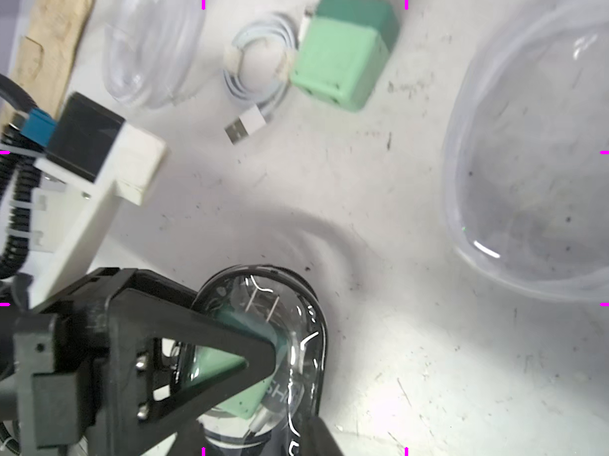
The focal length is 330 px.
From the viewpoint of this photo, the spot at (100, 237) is 15 centimetres away.
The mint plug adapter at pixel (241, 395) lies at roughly 16 centimetres from the camera.
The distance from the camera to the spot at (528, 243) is 16 centimetres.
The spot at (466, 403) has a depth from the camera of 17 centimetres.
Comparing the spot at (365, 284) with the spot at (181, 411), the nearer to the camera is the spot at (181, 411).
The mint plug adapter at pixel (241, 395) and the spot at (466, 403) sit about 11 centimetres from each other.
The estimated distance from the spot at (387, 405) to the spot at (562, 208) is 12 centimetres.
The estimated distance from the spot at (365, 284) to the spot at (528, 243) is 7 centimetres.
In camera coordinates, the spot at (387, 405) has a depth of 18 centimetres.
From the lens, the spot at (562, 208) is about 16 centimetres away.
